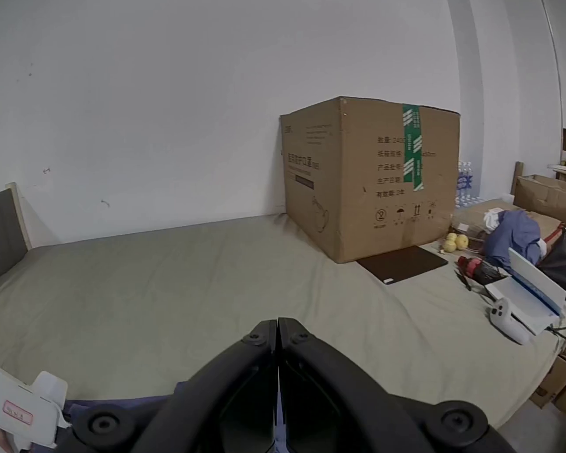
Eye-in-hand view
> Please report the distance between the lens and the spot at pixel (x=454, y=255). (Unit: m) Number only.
0.728
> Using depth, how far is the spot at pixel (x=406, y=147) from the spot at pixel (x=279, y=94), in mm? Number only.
687
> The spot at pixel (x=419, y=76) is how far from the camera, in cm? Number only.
124.1
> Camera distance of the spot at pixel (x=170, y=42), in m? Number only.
0.865
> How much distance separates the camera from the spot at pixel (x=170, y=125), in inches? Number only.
39.6
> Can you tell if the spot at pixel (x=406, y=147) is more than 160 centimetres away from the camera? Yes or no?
No.
